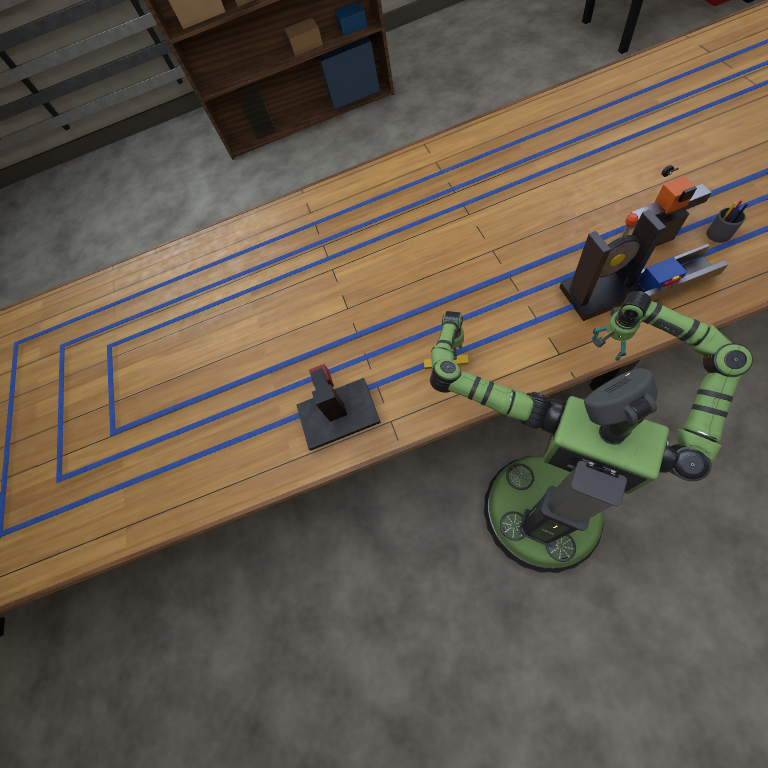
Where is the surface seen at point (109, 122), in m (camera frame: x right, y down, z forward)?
(-2.910, -2.772, 4.482)

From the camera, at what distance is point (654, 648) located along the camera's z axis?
77.71 inches

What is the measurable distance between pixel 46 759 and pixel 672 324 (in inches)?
138.15

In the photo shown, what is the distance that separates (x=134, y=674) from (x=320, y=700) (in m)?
1.070

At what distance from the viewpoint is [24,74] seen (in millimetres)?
3850

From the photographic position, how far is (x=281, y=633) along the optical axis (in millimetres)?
2278

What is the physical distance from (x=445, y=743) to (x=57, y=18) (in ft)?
19.488

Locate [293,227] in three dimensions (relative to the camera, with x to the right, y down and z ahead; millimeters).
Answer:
(-504, -872, 2356)

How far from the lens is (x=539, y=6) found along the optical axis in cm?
429.4

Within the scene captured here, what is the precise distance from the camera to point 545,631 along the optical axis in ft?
6.809

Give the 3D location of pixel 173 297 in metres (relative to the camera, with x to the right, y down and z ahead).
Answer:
(-1.141, -0.469, 2.291)

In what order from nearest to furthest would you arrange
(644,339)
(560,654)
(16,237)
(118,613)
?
(644,339) < (560,654) < (118,613) < (16,237)

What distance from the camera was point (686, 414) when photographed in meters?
2.386

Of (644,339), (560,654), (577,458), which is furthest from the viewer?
(560,654)

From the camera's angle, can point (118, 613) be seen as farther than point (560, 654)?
Yes

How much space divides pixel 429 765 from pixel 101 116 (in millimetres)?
6061

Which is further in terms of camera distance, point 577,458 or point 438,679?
point 438,679

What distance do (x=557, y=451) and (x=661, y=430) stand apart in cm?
27.8

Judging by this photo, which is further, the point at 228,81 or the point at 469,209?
the point at 228,81

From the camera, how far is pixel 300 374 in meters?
1.943

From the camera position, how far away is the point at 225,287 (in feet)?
7.398

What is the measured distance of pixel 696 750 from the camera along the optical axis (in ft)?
5.922

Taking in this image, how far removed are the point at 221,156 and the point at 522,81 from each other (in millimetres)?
2926
